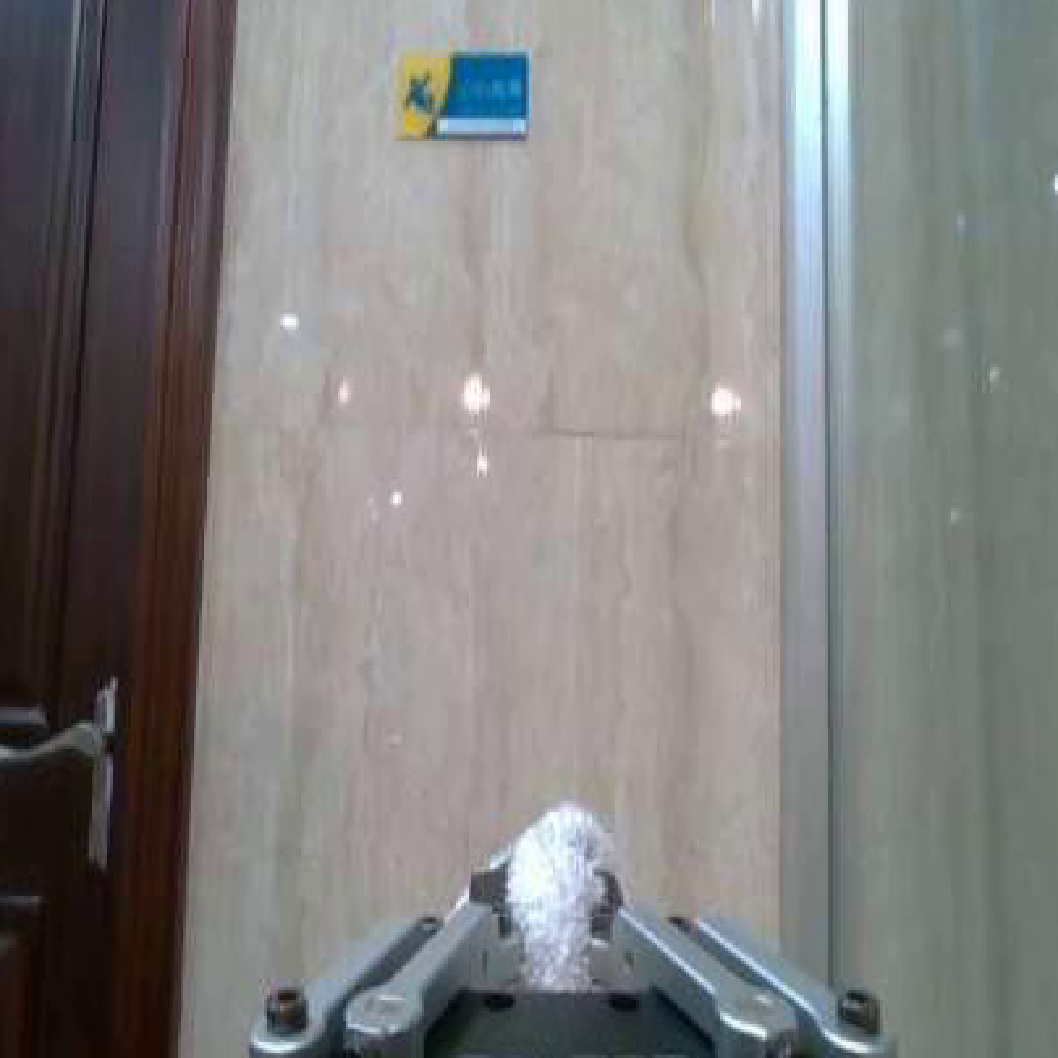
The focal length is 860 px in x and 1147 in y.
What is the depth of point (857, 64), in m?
0.77
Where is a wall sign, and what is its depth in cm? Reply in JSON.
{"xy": [451, 92], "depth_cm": 79.8}
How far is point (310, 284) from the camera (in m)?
0.78
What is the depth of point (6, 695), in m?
0.85
